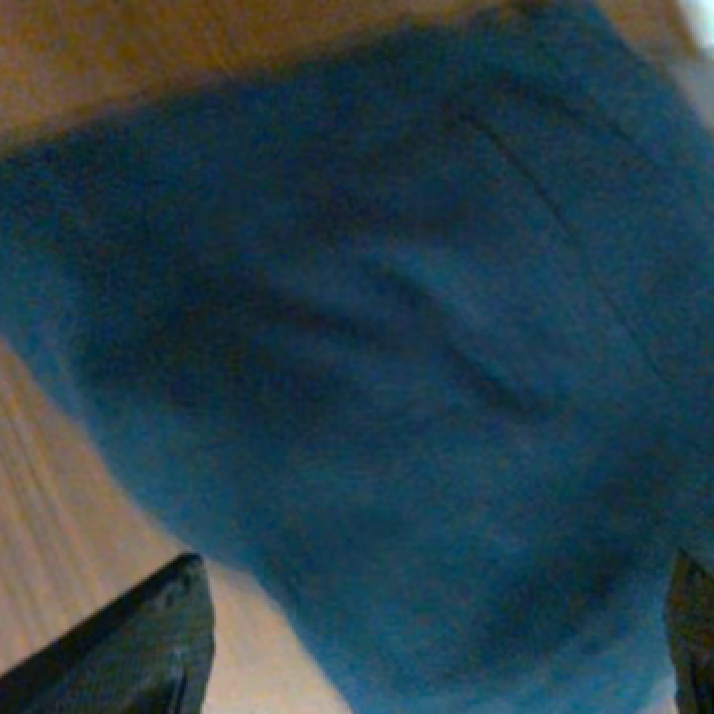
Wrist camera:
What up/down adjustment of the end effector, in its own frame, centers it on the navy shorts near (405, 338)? 1.1 in down
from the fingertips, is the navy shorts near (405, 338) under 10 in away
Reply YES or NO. YES
